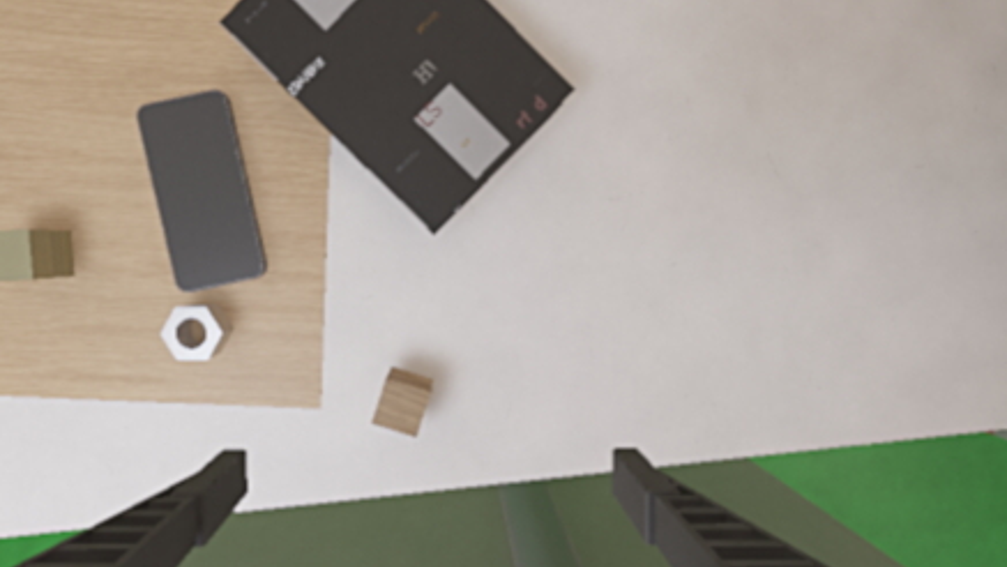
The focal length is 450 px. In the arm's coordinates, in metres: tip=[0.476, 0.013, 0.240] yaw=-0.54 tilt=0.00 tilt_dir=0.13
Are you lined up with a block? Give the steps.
Block: pixel (402, 402)
Spot straight below the gripper: (442, 324)
Offset right in the picture ≈ -0.028 m
Offset up in the picture ≈ -0.050 m
Picture right, in the arm's axes = (cos(yaw), sin(yaw)) = (cos(-0.54), sin(-0.54)) = (0.858, -0.514)
Picture up, in the arm's axes = (-sin(yaw), cos(yaw)) = (0.514, 0.858)
Move = offset right · picture right + offset up · picture up = -0.028 · (0.858, -0.514) + (-0.050) · (0.514, 0.858) = (-0.050, -0.029) m
New position = tip + move = (0.476, 0.013) + (-0.050, -0.029) = (0.426, -0.016) m
Distance to move = √((-0.050)² + (-0.029)²) = 0.058 m
Lined up (within 0.02 m)? 0.058 ≥ 0.02, so no
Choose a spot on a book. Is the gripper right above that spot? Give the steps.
Book: pixel (397, 54)
Spot straight below the gripper: (442, 324)
Offset right in the picture ≈ -0.030 m
Offset up in the picture ≈ 0.196 m
Picture right, in the arm's axes = (cos(yaw), sin(yaw)) = (cos(-0.54), sin(-0.54)) = (0.858, -0.514)
Picture up, in the arm's axes = (-sin(yaw), cos(yaw)) = (0.514, 0.858)
Move = offset right · picture right + offset up · picture up = -0.030 · (0.858, -0.514) + 0.196 · (0.514, 0.858) = (0.075, 0.184) m
New position = tip + move = (0.476, 0.013) + (0.075, 0.184) = (0.551, 0.197) m
Distance to move = √(0.075² + 0.184²) = 0.199 m
Lined up (within 0.02 m)? 0.199 ≥ 0.02, so no
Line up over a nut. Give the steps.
Nut: pixel (183, 330)
Spot straight below the gripper: (442, 324)
Offset right in the picture ≈ -0.197 m
Offset up in the picture ≈ -0.002 m
Picture right, in the arm's axes = (cos(yaw), sin(yaw)) = (cos(-0.54), sin(-0.54)) = (0.858, -0.514)
Picture up, in the arm's axes = (-sin(yaw), cos(yaw)) = (0.514, 0.858)
Move = offset right · picture right + offset up · picture up = -0.197 · (0.858, -0.514) + (-0.002) · (0.514, 0.858) = (-0.170, 0.100) m
New position = tip + move = (0.476, 0.013) + (-0.170, 0.100) = (0.306, 0.113) m
Distance to move = √((-0.170)² + 0.100²) = 0.197 m
Lined up to begin with (within 0.02 m)? 0.197 ≥ 0.02, so no
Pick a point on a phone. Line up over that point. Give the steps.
Phone: pixel (201, 190)
Spot straight below the gripper: (442, 324)
Offset right in the picture ≈ -0.182 m
Offset up in the picture ≈ 0.105 m
Picture right, in the arm's axes = (cos(yaw), sin(yaw)) = (cos(-0.54), sin(-0.54)) = (0.858, -0.514)
Picture up, in the arm's axes = (-sin(yaw), cos(yaw)) = (0.514, 0.858)
Move = offset right · picture right + offset up · picture up = -0.182 · (0.858, -0.514) + 0.105 · (0.514, 0.858) = (-0.102, 0.184) m
New position = tip + move = (0.476, 0.013) + (-0.102, 0.184) = (0.374, 0.197) m
Distance to move = √((-0.102)² + 0.184²) = 0.210 m
Lined up to begin with (within 0.02 m)? 0.210 ≥ 0.02, so no
